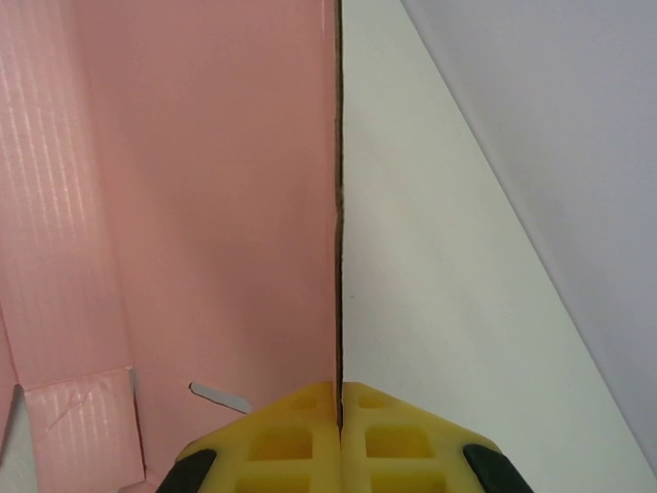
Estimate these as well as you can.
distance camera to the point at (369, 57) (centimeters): 35.6
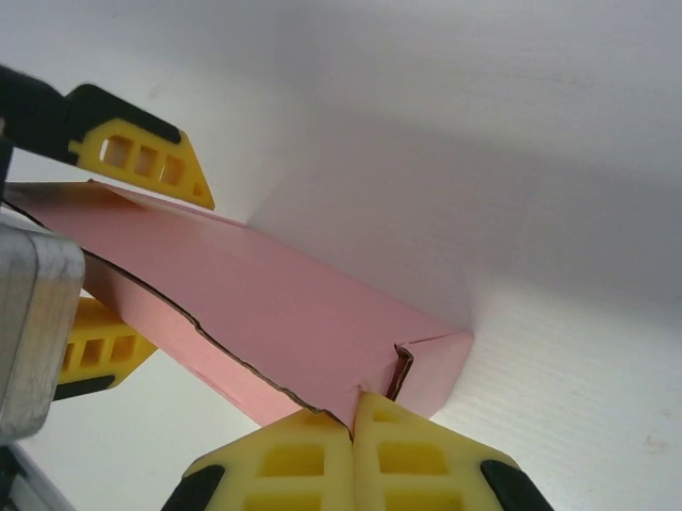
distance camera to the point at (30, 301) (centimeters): 8.3
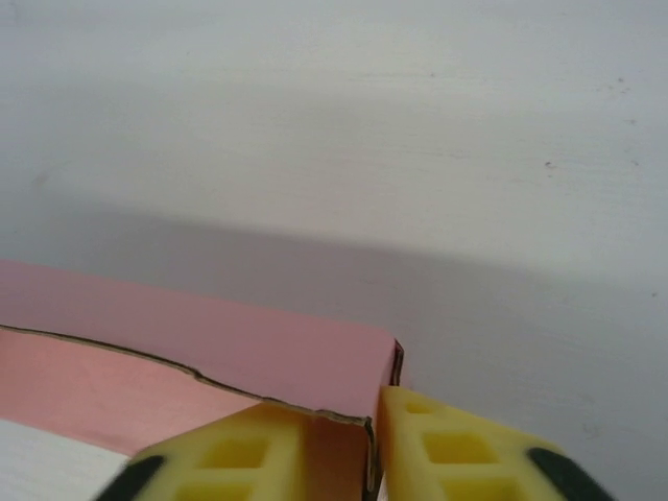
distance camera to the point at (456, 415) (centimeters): 7.6
